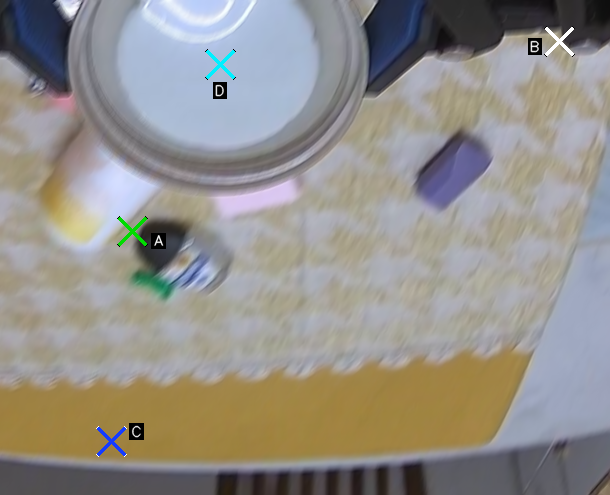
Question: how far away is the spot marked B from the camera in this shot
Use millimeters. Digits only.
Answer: 237

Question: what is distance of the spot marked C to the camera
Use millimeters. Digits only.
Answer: 526

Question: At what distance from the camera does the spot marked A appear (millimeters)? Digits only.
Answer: 317

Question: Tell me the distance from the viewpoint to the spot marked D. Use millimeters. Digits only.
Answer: 137

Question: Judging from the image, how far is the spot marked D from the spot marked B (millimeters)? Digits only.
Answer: 177

